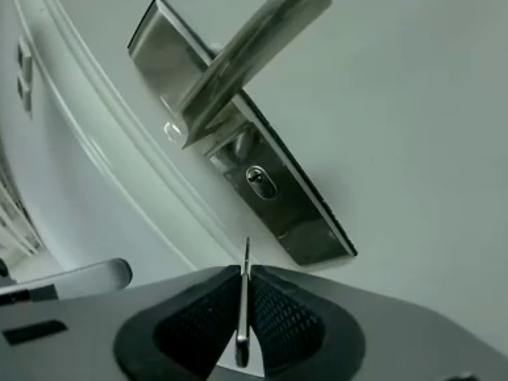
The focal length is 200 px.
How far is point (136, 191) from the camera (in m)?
0.27
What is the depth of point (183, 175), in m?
0.23
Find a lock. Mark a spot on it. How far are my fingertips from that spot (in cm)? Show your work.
Where the fingertips would meet: at (235, 265), depth ≈ 10.7 cm
Lock: at (259, 181), depth ≈ 18.2 cm
Ahead = object depth − fingertip depth = 18.2 − 10.7 = 7.5 cm
Right of the fingertips ≈ 1.8 cm
Down from the fingertips ≈ -4.4 cm
Straight-line distance = √(ahead² + right² + down²) = √(7.5² + 1.8² + (-4.4)²) = 8.9 cm
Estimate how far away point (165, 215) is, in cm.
26.9
